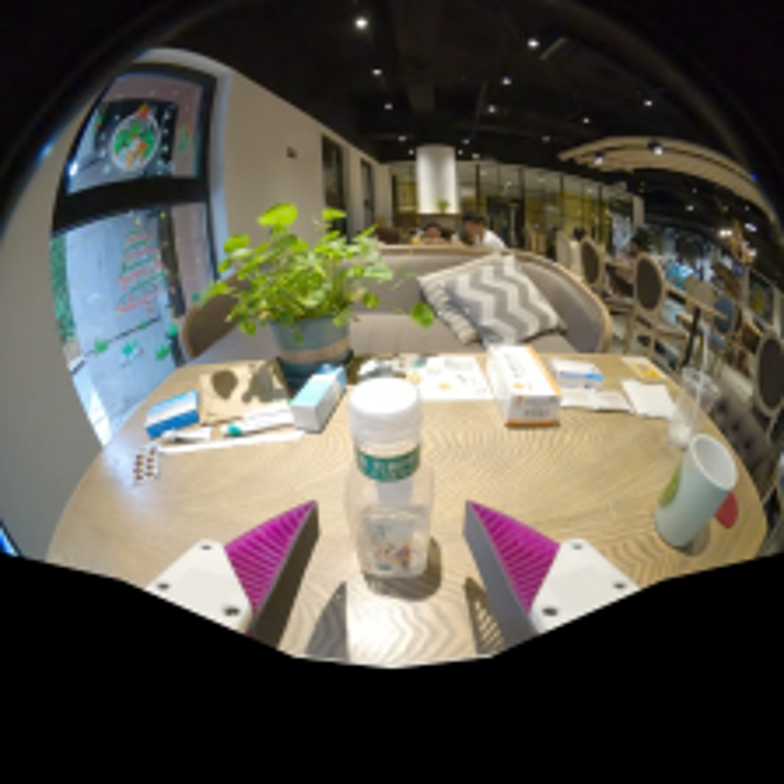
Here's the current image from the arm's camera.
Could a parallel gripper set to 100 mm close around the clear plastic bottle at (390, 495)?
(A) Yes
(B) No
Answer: (A) Yes
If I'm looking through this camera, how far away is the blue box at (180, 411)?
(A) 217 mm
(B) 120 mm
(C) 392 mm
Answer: (C) 392 mm
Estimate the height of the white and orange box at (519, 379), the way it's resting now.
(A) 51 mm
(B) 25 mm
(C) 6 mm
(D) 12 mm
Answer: (A) 51 mm
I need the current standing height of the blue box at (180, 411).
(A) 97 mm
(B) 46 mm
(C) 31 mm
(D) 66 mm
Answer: (C) 31 mm
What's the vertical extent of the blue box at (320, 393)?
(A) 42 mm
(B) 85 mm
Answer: (A) 42 mm
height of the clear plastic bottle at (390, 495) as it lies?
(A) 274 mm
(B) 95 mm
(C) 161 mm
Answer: (C) 161 mm
